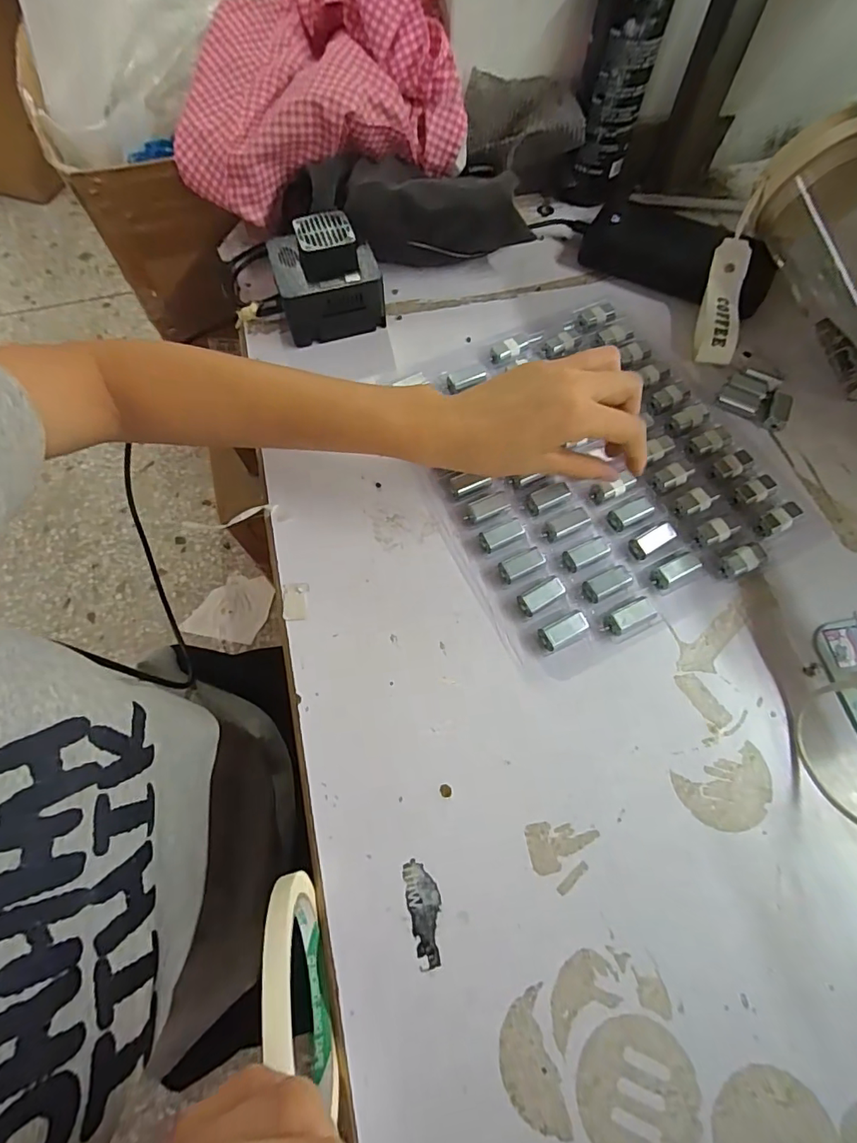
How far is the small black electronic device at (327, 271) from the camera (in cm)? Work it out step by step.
Edges: (311, 214), (343, 339)
Actual size ~ 10.2 cm
Size in pixels = sqrt((343 - 311)**2 + (339 - 214)**2) = 129 px
Focal length ~ 490 px
Depth = focal length * actual size / size in pixels = 490 * 10.2 / 129 = 38.7 cm
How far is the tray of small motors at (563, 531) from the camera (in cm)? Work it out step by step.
Edges: (528, 325), (658, 624)
Actual size ~ 23.2 cm
Size in pixels = sqrt((658 - 528)**2 + (624 - 325)**2) = 326 px
Depth = focal length * actual size / size in pixels = 490 * 23.2 / 326 = 34.9 cm
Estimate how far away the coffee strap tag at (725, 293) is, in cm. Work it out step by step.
Edges: (731, 237), (712, 365)
Actual size ~ 10.5 cm
Size in pixels = sqrt((731 - 712)**2 + (365 - 237)**2) = 129 px
Depth = focal length * actual size / size in pixels = 490 * 10.5 / 129 = 39.9 cm
